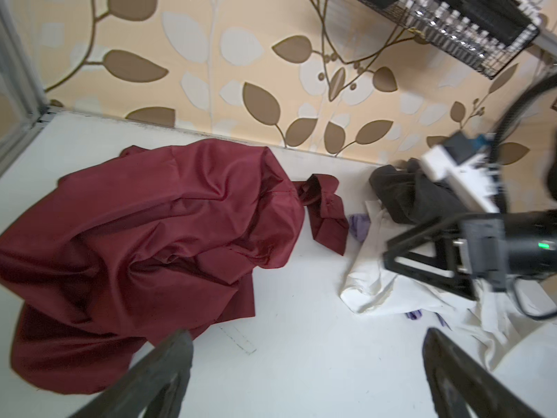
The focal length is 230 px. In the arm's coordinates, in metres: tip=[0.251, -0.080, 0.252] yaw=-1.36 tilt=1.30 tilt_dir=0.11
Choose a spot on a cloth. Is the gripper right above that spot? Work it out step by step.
Cloth: pixel (127, 260)
Going straight down, the gripper lands: below the picture
Gap right in the picture ≈ -0.139 m
Gap up in the picture ≈ 0.107 m
Picture right, in the arm's axes = (cos(yaw), sin(yaw)) = (cos(-1.36), sin(-1.36)) = (0.209, -0.978)
Picture up, in the arm's axes = (-sin(yaw), cos(yaw)) = (0.978, 0.209)
Move = gap right · picture right + gap up · picture up = -0.139 · (0.209, -0.978) + 0.107 · (0.978, 0.209) = (0.076, 0.158) m
Target = tip + move = (0.251, -0.080) + (0.076, 0.158) = (0.327, 0.078) m
Length of the move = √(0.076² + 0.158²) = 0.175 m
Lined up (within 0.02 m)? 0.175 ≥ 0.02, so no
